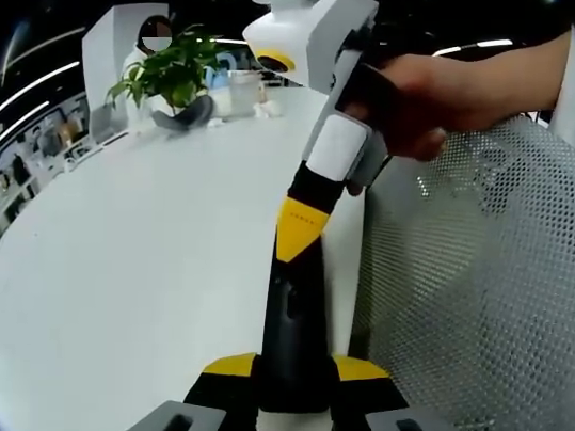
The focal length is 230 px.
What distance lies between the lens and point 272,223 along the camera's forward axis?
8.51 inches

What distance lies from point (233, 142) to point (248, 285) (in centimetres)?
33.0

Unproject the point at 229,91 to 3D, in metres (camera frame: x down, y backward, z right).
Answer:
(-0.346, -0.541, -0.159)

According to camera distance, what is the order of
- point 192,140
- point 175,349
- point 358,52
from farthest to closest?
point 192,140, point 175,349, point 358,52

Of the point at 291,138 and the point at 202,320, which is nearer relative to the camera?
the point at 202,320

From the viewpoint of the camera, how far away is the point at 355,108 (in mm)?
99

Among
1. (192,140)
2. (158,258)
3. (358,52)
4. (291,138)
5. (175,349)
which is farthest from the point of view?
(192,140)

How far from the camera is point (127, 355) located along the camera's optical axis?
10.8 cm

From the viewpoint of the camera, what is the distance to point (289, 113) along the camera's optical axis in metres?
0.59

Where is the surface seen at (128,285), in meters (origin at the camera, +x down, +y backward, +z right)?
(0.057, -0.160, -0.145)

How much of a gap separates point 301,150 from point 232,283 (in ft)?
0.86

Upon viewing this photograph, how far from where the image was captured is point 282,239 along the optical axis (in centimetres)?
13.3

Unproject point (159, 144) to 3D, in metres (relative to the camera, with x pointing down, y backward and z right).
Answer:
(-0.187, -0.484, -0.321)

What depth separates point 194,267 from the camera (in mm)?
176

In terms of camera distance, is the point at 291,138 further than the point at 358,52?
Yes

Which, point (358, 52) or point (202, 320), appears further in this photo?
point (202, 320)

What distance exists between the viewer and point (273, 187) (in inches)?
10.64

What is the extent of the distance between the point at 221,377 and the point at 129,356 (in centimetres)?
11.1

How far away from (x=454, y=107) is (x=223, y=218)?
219 millimetres

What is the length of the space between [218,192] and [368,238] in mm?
181

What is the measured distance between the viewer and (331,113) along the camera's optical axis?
0.10m

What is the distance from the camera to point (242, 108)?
57.1cm

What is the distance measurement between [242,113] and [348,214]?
49.7 cm
